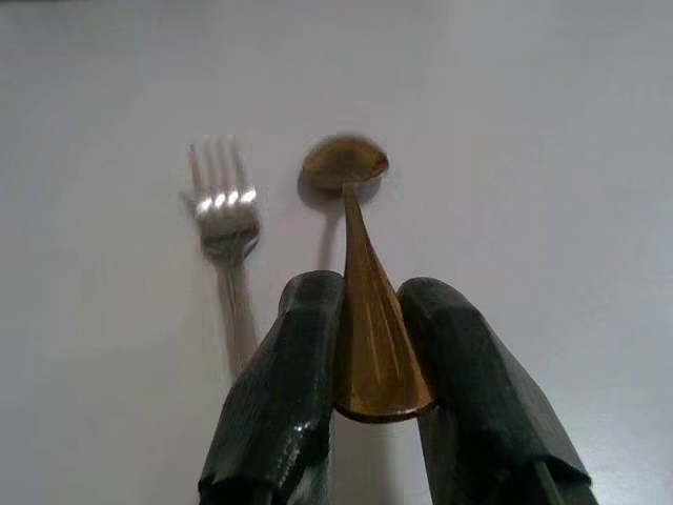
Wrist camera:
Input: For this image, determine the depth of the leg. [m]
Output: Not in view
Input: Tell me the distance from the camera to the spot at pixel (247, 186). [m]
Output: 0.168 metres
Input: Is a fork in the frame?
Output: Yes
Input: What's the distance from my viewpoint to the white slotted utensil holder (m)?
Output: Not in this picture
